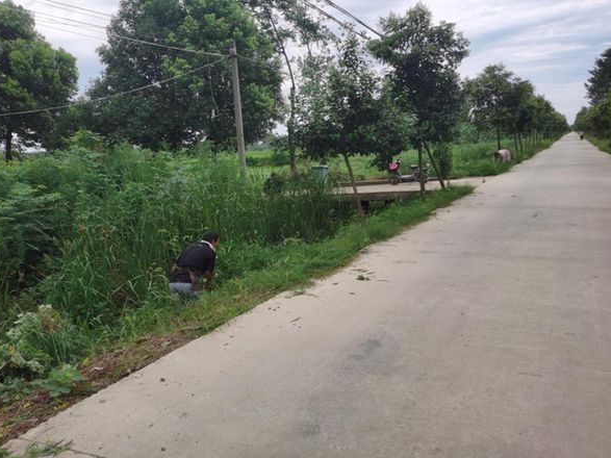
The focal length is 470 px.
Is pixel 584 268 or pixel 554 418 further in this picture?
pixel 584 268

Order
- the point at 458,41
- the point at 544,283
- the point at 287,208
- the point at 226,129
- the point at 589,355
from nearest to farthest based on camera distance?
1. the point at 589,355
2. the point at 544,283
3. the point at 287,208
4. the point at 458,41
5. the point at 226,129

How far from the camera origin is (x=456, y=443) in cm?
234

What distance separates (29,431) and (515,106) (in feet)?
77.7

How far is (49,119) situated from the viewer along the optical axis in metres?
21.8

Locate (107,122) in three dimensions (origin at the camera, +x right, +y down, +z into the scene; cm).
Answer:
(-941, -508, 2195)

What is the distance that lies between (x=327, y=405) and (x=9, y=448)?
173cm

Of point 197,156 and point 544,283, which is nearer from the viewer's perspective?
point 544,283

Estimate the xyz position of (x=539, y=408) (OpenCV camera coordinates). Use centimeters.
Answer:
(130, 100, 262)

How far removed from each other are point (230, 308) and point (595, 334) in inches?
122

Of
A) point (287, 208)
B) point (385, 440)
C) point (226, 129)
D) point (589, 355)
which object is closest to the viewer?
point (385, 440)

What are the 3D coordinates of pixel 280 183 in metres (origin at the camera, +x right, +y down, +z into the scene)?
(-0.50, -0.90, 9.20)

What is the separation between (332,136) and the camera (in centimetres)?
835

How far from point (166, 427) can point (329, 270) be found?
3.58 m

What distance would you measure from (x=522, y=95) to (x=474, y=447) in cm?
2338

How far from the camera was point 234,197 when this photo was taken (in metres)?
8.13

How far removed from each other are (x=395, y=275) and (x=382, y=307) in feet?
3.84

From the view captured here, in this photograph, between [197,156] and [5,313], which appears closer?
[5,313]

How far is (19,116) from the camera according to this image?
20662 mm

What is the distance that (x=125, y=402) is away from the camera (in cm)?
287

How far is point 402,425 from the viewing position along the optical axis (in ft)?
8.23

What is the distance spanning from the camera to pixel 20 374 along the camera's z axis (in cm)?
356

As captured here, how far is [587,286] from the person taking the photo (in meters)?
4.81
